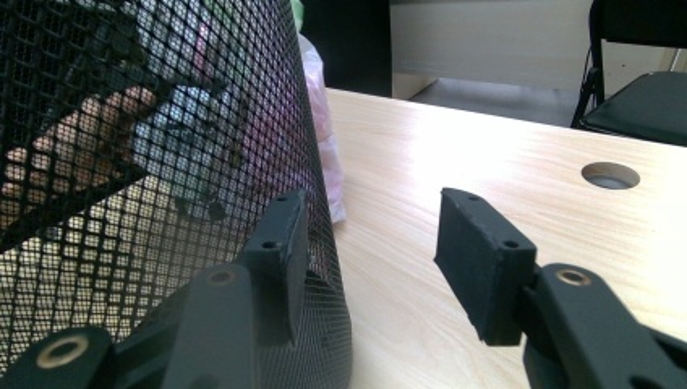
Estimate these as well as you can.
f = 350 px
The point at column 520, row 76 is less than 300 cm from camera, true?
Yes.
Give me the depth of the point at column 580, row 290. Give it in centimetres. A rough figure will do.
I'd estimate 6 cm.
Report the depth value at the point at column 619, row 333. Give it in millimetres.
It's roughly 53 mm from the lens.
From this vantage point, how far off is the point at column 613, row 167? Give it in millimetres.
375 mm, roughly.
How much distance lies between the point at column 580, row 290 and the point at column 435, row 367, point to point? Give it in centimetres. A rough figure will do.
About 21 cm.
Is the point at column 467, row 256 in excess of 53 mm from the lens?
Yes.
